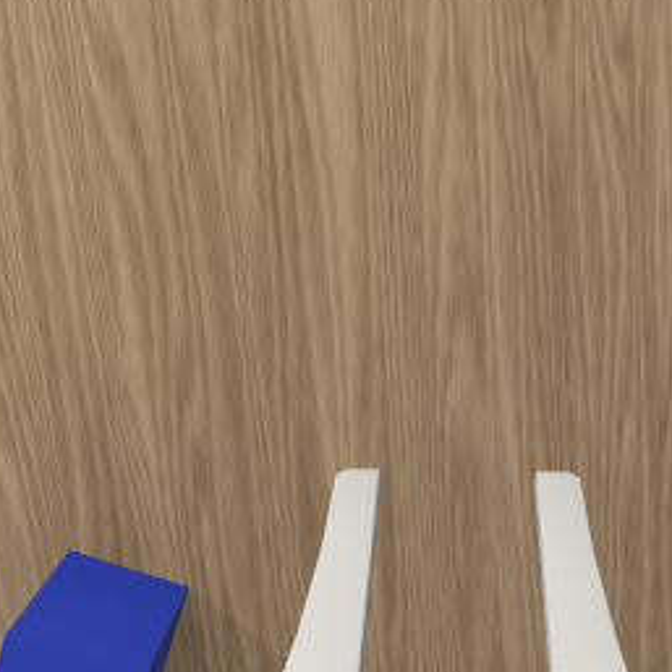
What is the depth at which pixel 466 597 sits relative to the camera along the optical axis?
28.7cm

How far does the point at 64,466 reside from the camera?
29.0 centimetres

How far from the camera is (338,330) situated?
0.261 metres

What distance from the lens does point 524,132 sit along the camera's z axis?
9.12 inches

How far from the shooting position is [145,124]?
0.247 metres

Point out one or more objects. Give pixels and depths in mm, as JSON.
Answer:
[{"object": "cube", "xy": [82, 670], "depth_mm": 264}]

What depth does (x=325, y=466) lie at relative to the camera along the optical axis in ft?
0.910

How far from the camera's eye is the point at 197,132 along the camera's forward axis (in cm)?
24.6
